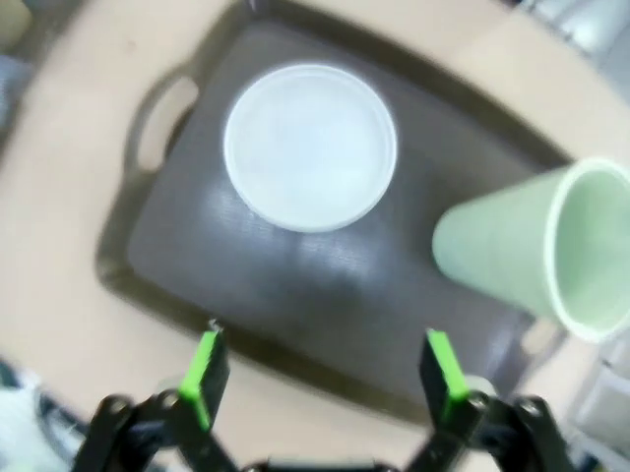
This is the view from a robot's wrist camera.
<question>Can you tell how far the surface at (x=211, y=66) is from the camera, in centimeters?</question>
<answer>The depth is 26.5 cm.</answer>
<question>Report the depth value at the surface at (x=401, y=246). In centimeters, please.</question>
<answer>It's 28.8 cm away.</answer>
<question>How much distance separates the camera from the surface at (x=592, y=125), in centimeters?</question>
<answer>The depth is 30.5 cm.</answer>
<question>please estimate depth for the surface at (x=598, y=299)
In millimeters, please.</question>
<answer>Around 152 mm.</answer>
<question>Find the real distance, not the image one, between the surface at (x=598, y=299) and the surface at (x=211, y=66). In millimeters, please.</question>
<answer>The distance is about 324 mm.</answer>
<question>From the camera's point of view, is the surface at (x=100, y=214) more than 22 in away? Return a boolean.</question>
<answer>False</answer>
